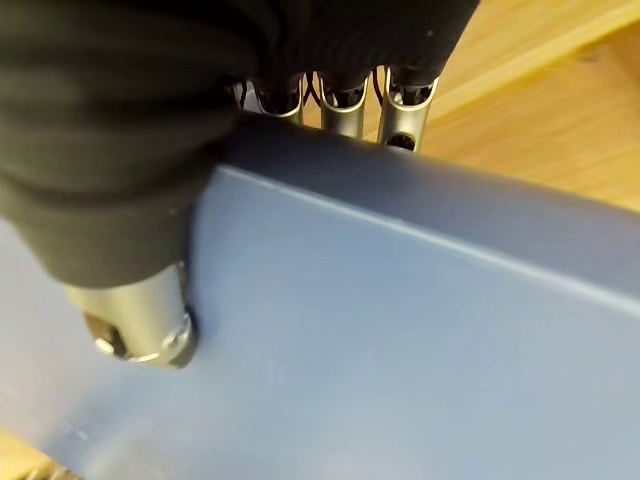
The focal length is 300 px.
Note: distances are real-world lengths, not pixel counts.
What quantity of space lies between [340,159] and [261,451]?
10.5 cm

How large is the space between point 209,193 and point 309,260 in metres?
0.026

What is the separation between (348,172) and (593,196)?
35.0 centimetres

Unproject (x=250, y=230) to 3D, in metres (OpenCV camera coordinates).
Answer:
(-0.013, -0.004, 0.066)

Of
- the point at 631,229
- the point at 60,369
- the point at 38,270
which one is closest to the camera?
the point at 631,229

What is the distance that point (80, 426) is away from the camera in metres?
0.151

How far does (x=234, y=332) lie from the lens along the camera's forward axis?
0.081 m

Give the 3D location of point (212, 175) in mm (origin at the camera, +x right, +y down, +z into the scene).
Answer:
(-20, -16, 63)

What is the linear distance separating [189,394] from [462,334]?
8.6 centimetres

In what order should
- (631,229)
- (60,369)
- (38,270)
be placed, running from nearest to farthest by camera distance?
(631,229) → (38,270) → (60,369)

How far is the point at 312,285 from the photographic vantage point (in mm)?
67

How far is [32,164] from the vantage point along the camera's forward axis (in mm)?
44

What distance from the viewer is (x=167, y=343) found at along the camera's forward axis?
0.249 ft

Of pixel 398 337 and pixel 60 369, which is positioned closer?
pixel 398 337

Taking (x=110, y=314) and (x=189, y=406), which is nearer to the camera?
(x=110, y=314)

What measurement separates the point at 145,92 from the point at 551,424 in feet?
0.326

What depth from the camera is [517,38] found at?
18.0 cm

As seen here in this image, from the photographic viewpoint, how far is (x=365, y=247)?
6.1 centimetres

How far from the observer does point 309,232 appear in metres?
0.062

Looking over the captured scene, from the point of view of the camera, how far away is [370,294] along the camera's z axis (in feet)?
0.212

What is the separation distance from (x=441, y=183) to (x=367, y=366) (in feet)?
0.149

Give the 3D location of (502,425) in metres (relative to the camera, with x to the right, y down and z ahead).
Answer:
(0.044, 0.040, 0.069)

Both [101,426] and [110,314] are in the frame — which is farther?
[101,426]
